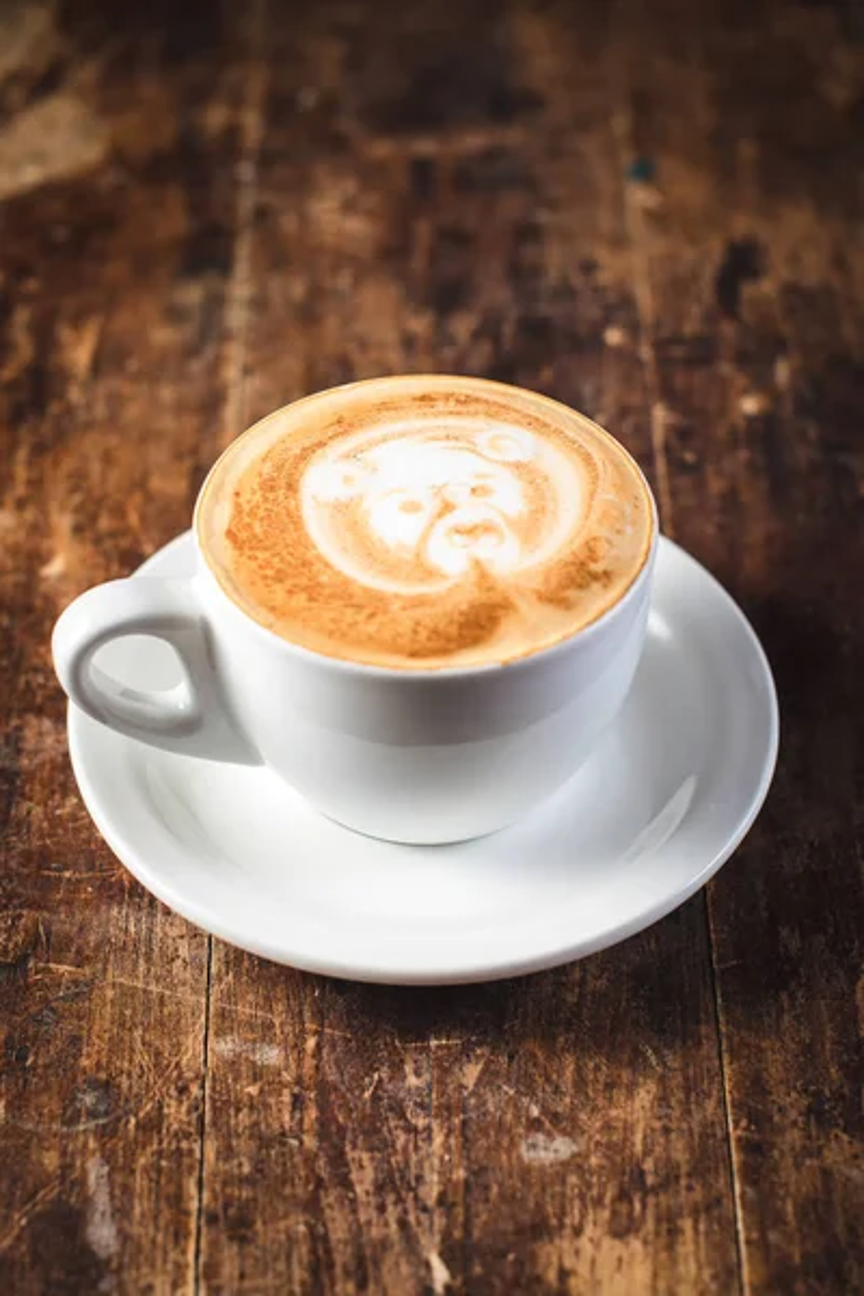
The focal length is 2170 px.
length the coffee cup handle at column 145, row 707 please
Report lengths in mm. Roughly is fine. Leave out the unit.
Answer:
48
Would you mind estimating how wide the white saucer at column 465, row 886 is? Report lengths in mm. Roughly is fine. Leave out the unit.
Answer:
137
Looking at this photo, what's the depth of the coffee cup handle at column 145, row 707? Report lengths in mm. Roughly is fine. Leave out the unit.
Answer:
454
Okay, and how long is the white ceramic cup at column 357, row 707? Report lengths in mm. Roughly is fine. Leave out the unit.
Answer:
110
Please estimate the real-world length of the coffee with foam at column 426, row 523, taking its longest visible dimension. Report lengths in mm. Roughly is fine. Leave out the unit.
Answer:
93
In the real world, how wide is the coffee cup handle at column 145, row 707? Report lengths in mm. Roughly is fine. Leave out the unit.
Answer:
30
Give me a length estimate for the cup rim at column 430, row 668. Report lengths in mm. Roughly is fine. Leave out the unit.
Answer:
89
